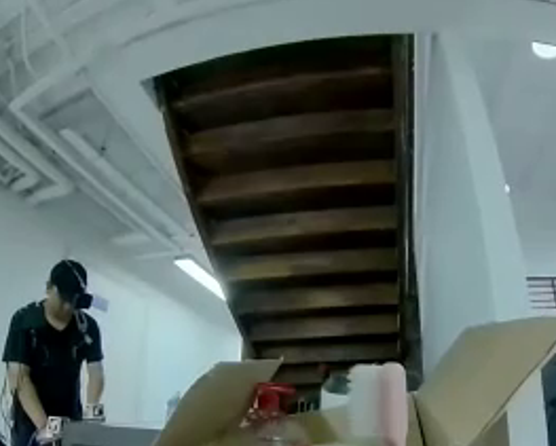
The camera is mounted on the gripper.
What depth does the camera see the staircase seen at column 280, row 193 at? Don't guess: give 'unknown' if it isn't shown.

Approximately 1.90 metres.

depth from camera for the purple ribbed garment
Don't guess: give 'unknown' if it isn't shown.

unknown

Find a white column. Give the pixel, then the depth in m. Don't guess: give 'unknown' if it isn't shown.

column 466, row 256, 0.87 metres

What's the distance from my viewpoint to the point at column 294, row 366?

Approximately 2.38 metres.

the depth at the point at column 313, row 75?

Approximately 1.61 metres.

